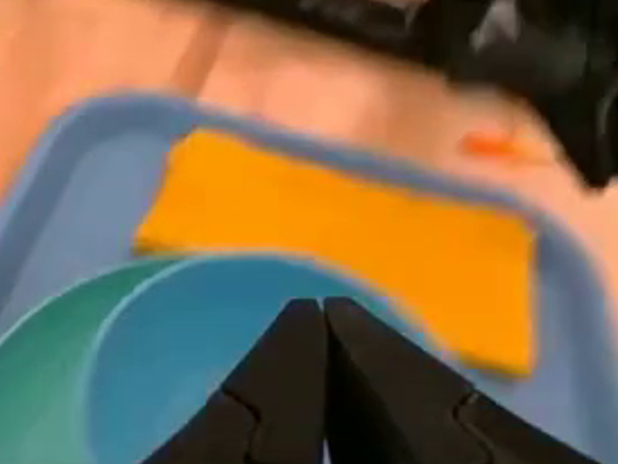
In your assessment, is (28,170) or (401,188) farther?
(401,188)

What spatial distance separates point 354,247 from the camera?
445 millimetres

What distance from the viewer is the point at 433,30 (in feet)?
2.012

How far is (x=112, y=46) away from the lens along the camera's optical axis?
530 mm

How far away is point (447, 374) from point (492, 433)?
14 mm

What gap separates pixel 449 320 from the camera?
0.426 m

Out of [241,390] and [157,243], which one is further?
[157,243]

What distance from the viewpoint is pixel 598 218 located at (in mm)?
549

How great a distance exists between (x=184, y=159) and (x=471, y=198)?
0.640ft

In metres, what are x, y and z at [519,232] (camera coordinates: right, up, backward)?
(0.135, 0.001, -0.489)

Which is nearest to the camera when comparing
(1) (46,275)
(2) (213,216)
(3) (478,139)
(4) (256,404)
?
(4) (256,404)

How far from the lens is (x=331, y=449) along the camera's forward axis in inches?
3.66

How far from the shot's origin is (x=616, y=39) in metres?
0.355

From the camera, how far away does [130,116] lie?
18.44 inches

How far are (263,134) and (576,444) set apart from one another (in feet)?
0.859

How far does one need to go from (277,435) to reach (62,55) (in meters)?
0.498

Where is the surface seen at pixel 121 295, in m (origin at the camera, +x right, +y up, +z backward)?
(-0.080, -0.027, -0.305)

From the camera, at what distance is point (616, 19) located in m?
0.350

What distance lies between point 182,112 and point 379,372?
421 mm

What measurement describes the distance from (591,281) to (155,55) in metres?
0.339

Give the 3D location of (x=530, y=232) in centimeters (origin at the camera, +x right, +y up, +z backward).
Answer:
(14.4, 0.1, -49.5)

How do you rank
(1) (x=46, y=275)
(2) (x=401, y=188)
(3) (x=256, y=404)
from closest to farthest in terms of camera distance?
(3) (x=256, y=404), (1) (x=46, y=275), (2) (x=401, y=188)

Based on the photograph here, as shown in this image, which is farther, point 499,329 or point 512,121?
point 512,121
